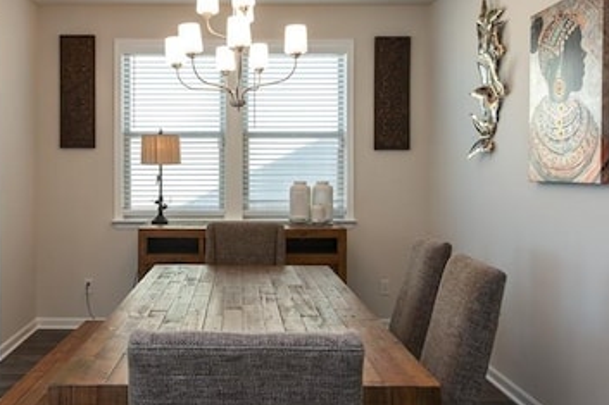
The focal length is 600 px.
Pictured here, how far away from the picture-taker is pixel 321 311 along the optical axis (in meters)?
2.44

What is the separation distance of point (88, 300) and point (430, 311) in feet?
10.0

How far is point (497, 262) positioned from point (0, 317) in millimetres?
3231

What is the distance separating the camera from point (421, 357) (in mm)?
2310

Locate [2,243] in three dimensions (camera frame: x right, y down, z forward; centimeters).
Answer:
(-207, 29, 390)

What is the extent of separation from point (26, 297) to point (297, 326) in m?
3.09

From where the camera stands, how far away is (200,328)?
2099mm

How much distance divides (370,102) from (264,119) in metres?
0.86

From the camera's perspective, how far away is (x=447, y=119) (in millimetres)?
4575

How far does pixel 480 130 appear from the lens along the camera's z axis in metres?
3.88

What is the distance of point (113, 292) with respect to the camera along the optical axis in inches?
186

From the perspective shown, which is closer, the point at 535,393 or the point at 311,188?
the point at 535,393

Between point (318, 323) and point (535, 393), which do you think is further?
point (535, 393)

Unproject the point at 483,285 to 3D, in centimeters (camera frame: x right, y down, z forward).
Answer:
(55, 26, 200)

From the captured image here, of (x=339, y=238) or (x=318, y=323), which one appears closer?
(x=318, y=323)

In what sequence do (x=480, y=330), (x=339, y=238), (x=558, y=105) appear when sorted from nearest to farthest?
(x=480, y=330), (x=558, y=105), (x=339, y=238)

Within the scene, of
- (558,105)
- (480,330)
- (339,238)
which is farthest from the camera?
(339,238)

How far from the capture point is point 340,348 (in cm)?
136

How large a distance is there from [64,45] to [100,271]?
184cm

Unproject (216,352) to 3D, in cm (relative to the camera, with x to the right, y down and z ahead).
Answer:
(-19, 33, 131)

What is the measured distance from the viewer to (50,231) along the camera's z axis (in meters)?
4.64

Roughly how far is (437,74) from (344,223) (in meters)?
1.36

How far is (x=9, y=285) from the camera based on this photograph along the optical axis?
13.3 feet
